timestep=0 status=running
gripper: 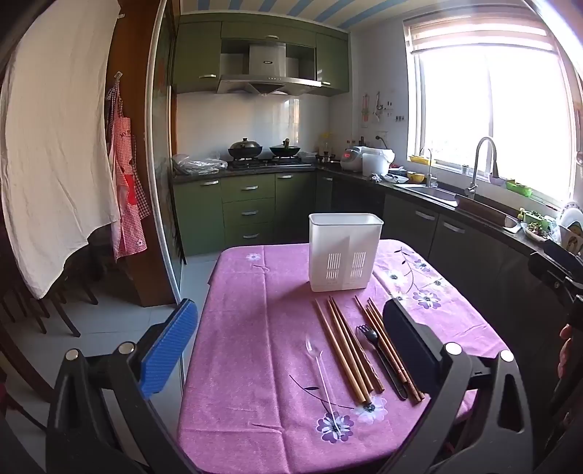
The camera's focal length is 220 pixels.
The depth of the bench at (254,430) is 20.2 centimetres.
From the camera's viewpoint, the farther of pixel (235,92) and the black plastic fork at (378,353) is pixel (235,92).
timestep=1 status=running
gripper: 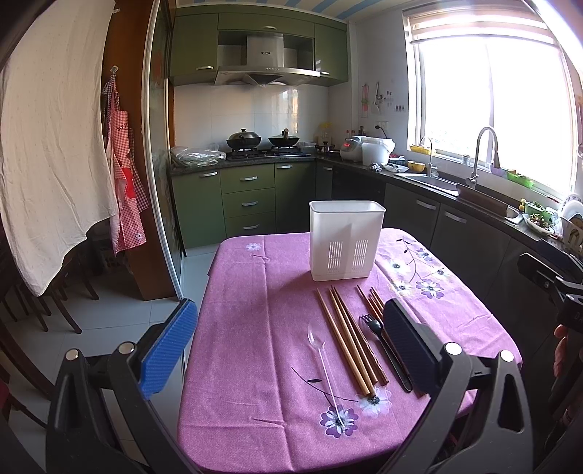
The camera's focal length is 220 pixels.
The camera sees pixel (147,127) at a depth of 90.1 centimetres.
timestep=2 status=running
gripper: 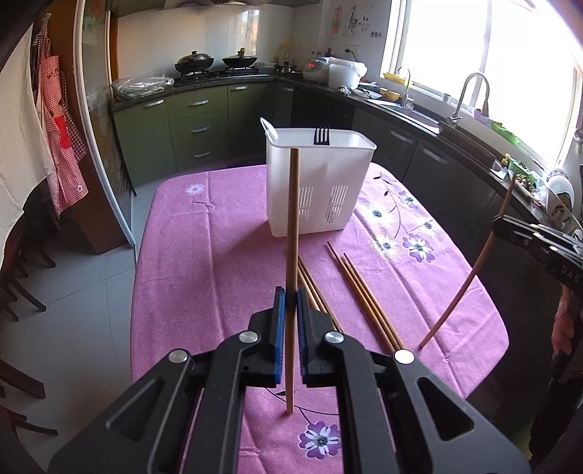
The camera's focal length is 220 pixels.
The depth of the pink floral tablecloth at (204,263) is 31.2 centimetres.
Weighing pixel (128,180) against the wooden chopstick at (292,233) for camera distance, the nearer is the wooden chopstick at (292,233).
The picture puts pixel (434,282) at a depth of 31.8 centimetres.
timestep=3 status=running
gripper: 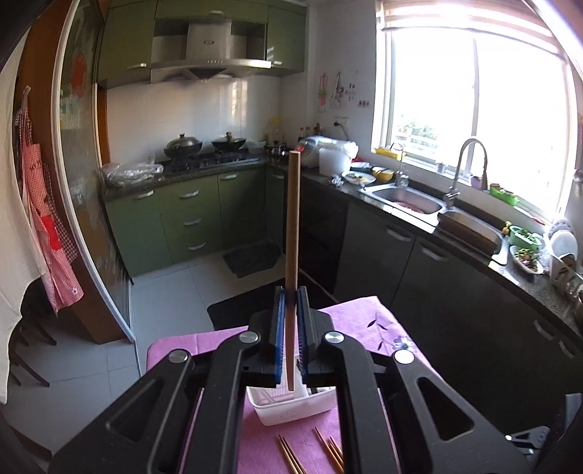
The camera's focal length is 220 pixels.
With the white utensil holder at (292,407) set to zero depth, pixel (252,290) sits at 136.6 centimetres.
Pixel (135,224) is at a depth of 134.2 centimetres.
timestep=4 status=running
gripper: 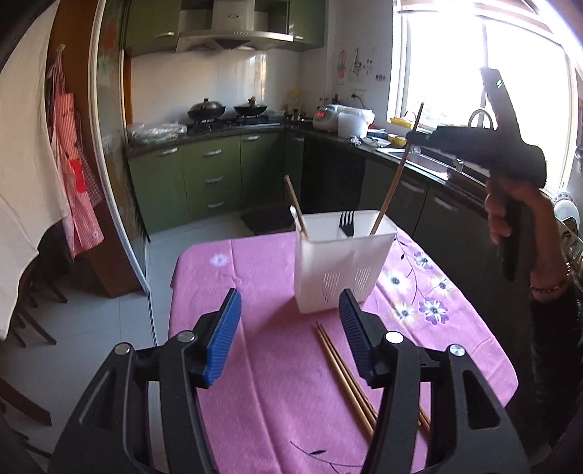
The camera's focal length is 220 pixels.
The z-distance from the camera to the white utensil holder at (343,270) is 31.3 centimetres.
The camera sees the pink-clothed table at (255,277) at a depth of 43.1 centimetres.
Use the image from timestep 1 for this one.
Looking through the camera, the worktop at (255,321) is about 36.7 centimetres away.
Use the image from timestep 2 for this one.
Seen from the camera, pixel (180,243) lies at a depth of 33.4 centimetres.
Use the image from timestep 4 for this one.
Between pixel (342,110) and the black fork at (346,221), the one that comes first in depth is the black fork at (346,221).
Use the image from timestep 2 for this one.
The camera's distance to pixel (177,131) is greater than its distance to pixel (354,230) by 100.4 centimetres.
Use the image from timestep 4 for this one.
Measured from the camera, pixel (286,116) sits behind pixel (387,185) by 89.0 centimetres.
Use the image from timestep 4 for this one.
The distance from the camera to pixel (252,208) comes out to 201.1 centimetres.
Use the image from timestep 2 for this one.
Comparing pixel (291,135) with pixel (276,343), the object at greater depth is pixel (291,135).
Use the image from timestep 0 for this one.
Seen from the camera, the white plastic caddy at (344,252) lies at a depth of 43.2 centimetres.
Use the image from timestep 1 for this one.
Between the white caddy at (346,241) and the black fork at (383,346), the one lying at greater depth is the white caddy.
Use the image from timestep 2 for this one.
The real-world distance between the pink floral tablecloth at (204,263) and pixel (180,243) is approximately 6.3 centimetres.
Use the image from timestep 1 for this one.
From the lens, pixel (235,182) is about 179.2 centimetres away.
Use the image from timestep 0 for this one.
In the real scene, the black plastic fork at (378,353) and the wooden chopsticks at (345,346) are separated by 5.7 centimetres, point to point.
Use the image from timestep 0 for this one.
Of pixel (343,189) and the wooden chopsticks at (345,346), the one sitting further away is pixel (343,189).
